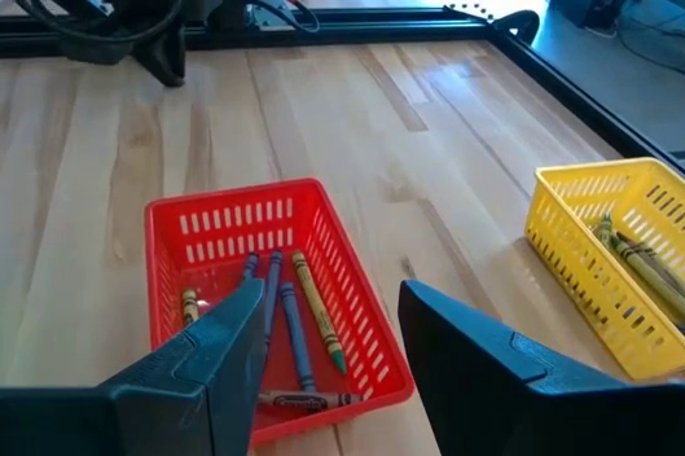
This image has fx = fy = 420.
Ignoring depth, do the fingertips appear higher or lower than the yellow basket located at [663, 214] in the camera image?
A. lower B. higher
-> A
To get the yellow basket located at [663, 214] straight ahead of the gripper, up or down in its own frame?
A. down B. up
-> A
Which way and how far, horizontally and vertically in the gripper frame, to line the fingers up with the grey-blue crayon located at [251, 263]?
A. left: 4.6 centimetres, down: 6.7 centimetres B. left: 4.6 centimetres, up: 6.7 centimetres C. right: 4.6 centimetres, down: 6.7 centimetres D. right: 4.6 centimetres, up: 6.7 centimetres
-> A
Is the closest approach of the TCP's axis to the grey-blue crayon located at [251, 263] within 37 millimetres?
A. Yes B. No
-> B
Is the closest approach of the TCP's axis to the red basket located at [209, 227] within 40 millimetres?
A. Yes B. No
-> B
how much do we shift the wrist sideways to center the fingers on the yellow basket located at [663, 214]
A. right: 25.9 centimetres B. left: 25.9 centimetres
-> A
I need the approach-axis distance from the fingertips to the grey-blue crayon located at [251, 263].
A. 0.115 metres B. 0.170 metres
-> B
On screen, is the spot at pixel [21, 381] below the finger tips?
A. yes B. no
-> A
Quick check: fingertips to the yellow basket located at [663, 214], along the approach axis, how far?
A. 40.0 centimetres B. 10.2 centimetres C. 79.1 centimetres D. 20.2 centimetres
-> D
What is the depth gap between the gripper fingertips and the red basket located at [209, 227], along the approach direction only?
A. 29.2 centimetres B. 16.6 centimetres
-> B
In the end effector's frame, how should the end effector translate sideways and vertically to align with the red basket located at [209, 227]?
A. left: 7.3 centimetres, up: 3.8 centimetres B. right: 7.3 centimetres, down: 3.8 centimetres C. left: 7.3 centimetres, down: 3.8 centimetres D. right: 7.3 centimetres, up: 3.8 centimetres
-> C
